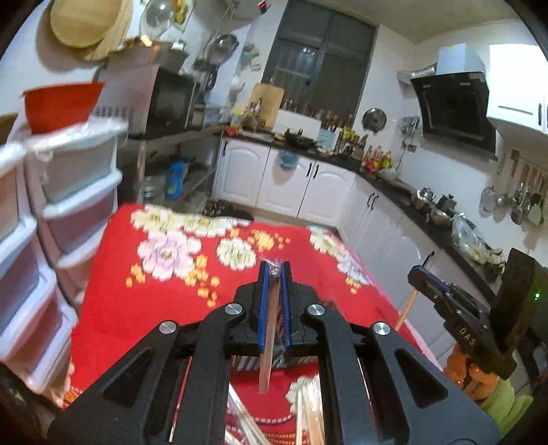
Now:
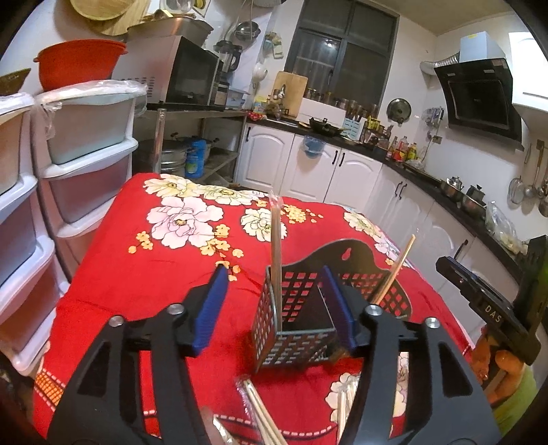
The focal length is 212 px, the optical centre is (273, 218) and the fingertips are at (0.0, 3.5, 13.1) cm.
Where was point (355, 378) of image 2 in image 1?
[310, 380]
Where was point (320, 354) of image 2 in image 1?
[279, 361]
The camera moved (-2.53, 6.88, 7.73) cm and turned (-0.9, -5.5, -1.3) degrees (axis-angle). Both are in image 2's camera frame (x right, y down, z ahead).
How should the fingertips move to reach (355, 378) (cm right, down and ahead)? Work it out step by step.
Same point in image 1: (310, 380)
Lens distortion: too large to triangulate
Estimated depth ≈ 21.4 cm
Right of the camera ≈ 11.4 cm
Down from the camera ≈ 22.2 cm
From the fingertips = (right, down, depth) - fingertips = (11.4, 22.2, 21.4) - (0.0, 3.5, 13.1) = (11.4, 18.7, 8.3) cm
Between the fingers? no
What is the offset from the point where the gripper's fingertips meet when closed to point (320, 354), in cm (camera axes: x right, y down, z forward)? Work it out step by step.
Same point in image 1: (279, 361)
Lens distortion: too large to triangulate
Estimated depth ≈ 20.9 cm
Right of the camera ≈ 5.6 cm
Down from the camera ≈ 16.1 cm
From the fingertips = (right, down, depth) - fingertips = (5.6, 16.1, 20.9) - (0.0, 3.5, 13.1) = (5.6, 12.6, 7.8) cm
Between the fingers? no
